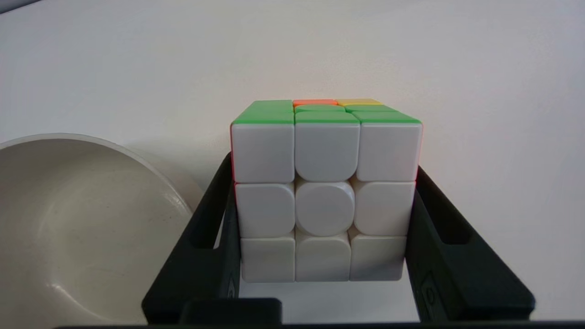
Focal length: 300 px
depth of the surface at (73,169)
6.0 in
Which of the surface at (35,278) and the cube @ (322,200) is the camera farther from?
The surface at (35,278)
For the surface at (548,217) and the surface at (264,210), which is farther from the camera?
The surface at (548,217)
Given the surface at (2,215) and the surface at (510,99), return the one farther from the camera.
The surface at (510,99)
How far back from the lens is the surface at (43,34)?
6.9 in
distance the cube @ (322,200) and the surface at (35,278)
6.4 in
